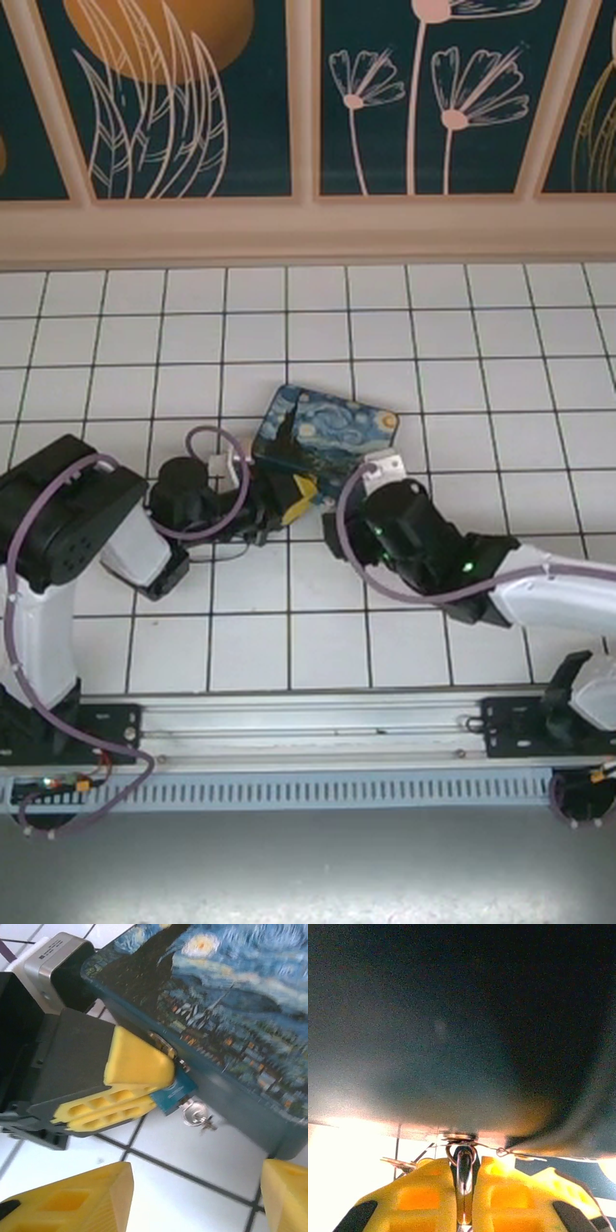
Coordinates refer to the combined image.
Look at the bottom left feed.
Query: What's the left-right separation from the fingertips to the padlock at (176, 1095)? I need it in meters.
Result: Close to 0.010 meters to the left.
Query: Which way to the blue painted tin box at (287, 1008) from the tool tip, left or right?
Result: It's right for the blue painted tin box at (287, 1008).
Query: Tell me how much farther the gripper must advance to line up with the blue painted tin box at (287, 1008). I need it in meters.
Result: 0.055 meters forward.
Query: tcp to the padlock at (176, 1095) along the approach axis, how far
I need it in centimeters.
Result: Around 5.4 centimeters forward.
